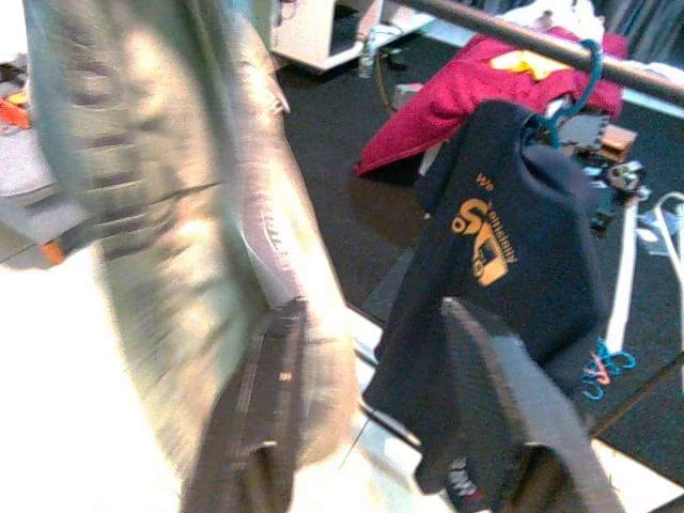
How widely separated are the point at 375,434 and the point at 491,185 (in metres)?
0.716

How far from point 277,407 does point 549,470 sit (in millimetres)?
45

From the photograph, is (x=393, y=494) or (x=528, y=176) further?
(x=393, y=494)

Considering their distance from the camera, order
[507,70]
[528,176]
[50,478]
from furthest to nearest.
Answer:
[507,70] > [50,478] > [528,176]

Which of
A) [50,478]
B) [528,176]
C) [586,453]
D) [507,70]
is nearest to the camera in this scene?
[586,453]

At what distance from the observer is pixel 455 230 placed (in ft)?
1.767

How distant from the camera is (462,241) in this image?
533 millimetres

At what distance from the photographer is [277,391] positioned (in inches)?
3.04

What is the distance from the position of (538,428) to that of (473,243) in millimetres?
458

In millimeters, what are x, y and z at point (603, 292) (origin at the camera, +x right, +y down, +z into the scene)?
(219, 33, 360)

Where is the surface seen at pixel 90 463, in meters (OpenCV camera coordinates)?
(-0.518, 0.435, 0.896)

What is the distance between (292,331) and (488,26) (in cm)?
37.3

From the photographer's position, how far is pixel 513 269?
432 mm

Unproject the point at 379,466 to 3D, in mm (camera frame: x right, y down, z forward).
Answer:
(84, 461, 935)

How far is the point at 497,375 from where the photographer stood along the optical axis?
82 millimetres

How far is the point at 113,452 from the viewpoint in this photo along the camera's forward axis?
35.98 inches

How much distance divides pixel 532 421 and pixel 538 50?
14.63 inches

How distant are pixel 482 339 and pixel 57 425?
1.118 metres

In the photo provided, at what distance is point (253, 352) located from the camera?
0.088m

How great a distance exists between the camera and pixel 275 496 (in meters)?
0.074

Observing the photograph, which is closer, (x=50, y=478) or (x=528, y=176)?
(x=528, y=176)

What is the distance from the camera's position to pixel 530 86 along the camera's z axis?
138.8 centimetres
